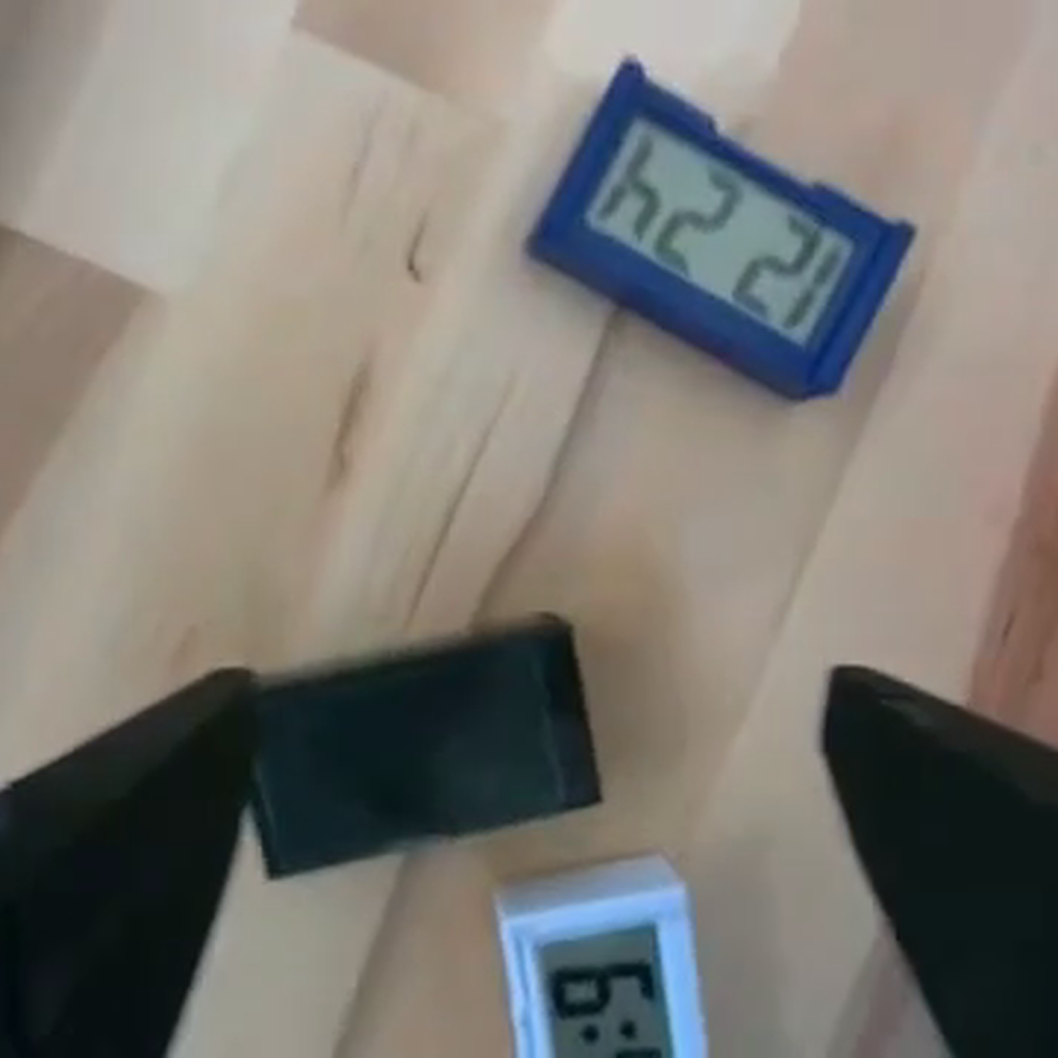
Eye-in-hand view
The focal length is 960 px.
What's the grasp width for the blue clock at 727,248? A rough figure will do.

0.03 meters

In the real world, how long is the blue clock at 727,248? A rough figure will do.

0.06 meters

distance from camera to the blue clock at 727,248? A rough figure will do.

0.17 meters

